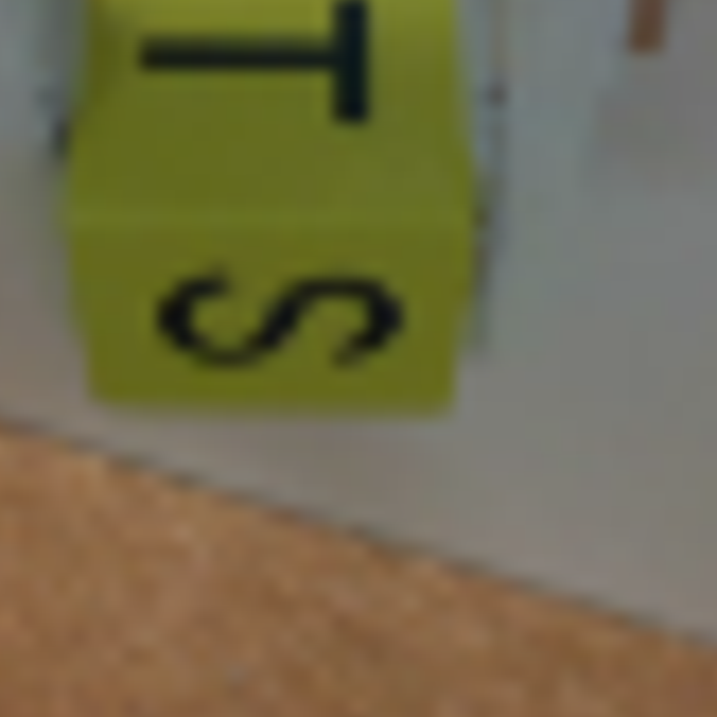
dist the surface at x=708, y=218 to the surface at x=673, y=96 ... 28 mm
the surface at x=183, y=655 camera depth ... 400 mm
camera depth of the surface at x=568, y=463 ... 369 mm
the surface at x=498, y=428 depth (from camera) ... 366 mm
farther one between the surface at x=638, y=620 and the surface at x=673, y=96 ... the surface at x=638, y=620
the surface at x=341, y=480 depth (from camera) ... 399 mm
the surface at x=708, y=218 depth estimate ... 302 mm
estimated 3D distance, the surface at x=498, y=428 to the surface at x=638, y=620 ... 68 mm
